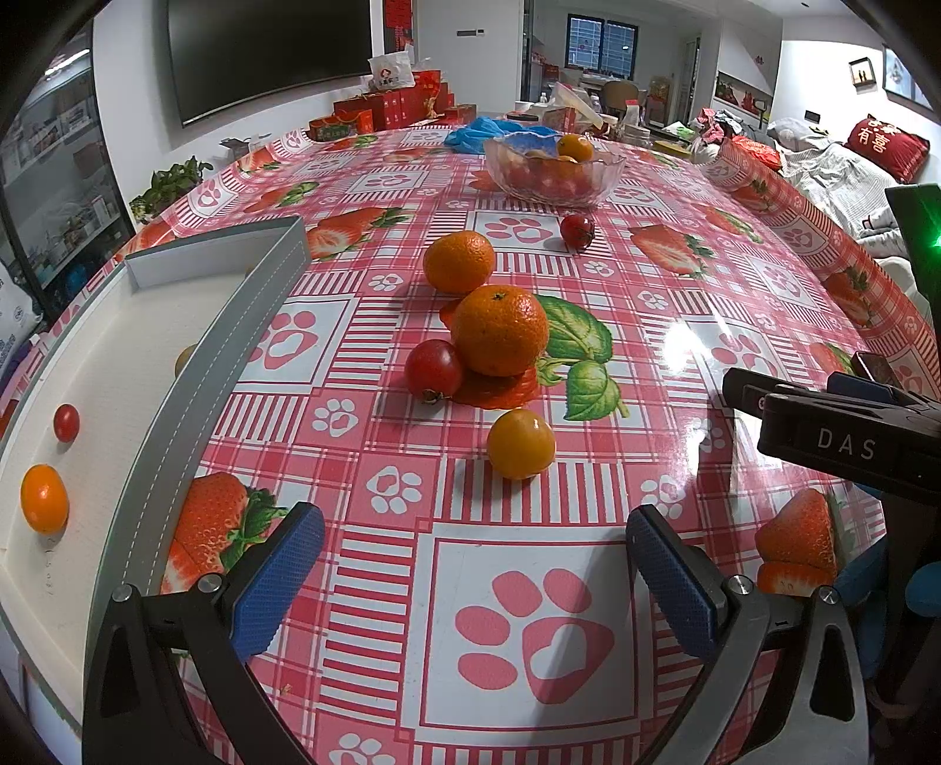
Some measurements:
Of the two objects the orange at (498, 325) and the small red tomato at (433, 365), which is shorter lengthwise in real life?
The small red tomato.
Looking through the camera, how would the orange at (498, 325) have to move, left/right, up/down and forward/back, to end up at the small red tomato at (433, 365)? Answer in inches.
0.9 in left, 0.6 in down, 0.0 in forward.
